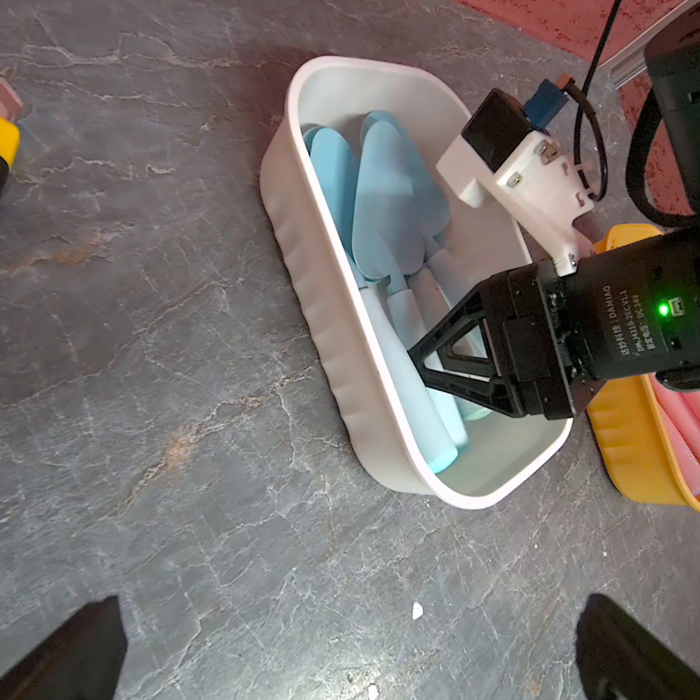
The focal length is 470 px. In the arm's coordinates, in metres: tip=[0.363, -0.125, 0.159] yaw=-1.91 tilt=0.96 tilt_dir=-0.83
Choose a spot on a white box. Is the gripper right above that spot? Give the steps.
White box: at (336, 317)
Spot straight below the gripper: (162, 572)
Gap right in the picture ~ 0.063 m
Gap up in the picture ~ 0.116 m
Picture right, in the arm's axes = (cos(yaw), sin(yaw)) = (cos(-1.91), sin(-1.91)) = (-0.333, -0.943)
Picture up, in the arm's axes = (-sin(yaw), cos(yaw)) = (0.943, -0.333)
Move = gap right * picture right + gap up * picture up = 0.063 * (-0.333, -0.943) + 0.116 * (0.943, -0.333) = (0.088, -0.098) m
New position = tip + move = (0.363, -0.125) + (0.088, -0.098) = (0.451, -0.223) m
Distance to move = sqrt(0.088**2 + (-0.098)**2) = 0.132 m
Lined up (within 0.02 m)? 0.132 >= 0.02, so no
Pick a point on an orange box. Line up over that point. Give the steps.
Orange box: at (631, 446)
Spot straight below the gripper: (162, 572)
Gap right in the picture ~ 0.370 m
Gap up in the picture ~ 0.081 m
Picture right, in the arm's axes = (cos(yaw), sin(yaw)) = (cos(-1.91), sin(-1.91)) = (-0.333, -0.943)
Picture up, in the arm's axes = (-sin(yaw), cos(yaw)) = (0.943, -0.333)
Move = gap right * picture right + gap up * picture up = 0.370 * (-0.333, -0.943) + 0.081 * (0.943, -0.333) = (-0.047, -0.376) m
New position = tip + move = (0.363, -0.125) + (-0.047, -0.376) = (0.316, -0.501) m
Distance to move = sqrt((-0.047)**2 + (-0.376)**2) = 0.379 m
Lined up before moving (within 0.02 m)? 0.379 >= 0.02, so no
